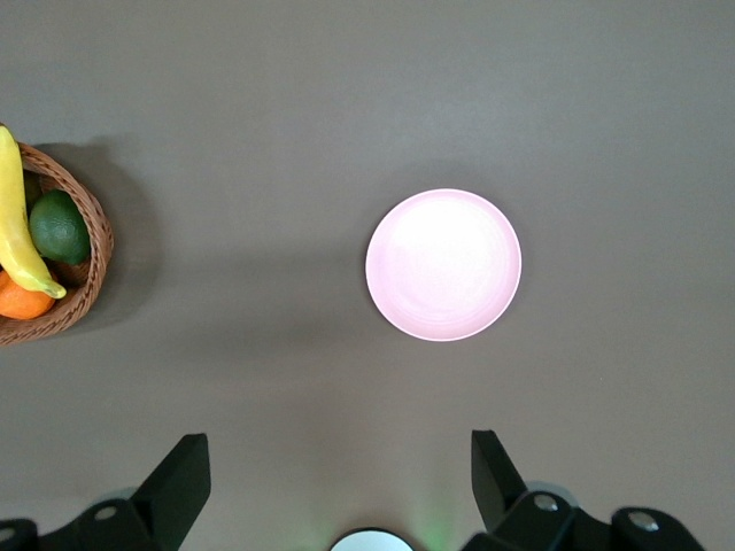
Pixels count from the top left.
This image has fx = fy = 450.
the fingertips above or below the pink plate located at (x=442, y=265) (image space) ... below
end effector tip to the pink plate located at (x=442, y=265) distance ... 0.44 metres
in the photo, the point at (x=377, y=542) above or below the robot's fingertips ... below
